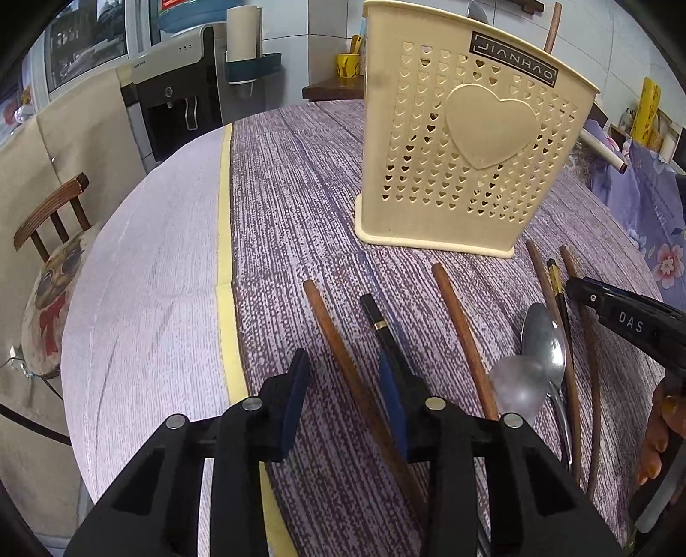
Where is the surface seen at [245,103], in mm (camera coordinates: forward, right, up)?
(601, -293, 547)

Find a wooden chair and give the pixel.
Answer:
(46, 214)

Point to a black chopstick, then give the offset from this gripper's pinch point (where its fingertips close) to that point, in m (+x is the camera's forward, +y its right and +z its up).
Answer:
(376, 317), offset (0.013, 0.018, 0.018)

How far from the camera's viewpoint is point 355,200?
0.702 ft

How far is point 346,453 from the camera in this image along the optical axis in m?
0.10

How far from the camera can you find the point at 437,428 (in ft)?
0.20

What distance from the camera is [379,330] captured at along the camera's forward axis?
0.14 metres

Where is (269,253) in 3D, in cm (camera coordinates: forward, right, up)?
(17.3, -5.1, 2.3)

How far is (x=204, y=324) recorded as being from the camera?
0.454ft

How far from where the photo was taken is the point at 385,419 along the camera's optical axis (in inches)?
4.43

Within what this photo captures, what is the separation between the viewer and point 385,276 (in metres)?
0.16

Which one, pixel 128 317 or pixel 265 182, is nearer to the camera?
pixel 128 317

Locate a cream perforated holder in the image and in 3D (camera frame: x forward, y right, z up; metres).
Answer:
(471, 141), at (0.113, 0.069, 0.079)

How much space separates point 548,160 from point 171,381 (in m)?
0.26

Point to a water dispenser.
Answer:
(176,98)

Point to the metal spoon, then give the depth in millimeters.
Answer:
(542, 342), 118 millimeters

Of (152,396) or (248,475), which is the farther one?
(152,396)

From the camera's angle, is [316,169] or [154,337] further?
[316,169]

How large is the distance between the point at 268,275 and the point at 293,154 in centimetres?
18.3

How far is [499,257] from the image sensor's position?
181mm

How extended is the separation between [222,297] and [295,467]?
0.348ft
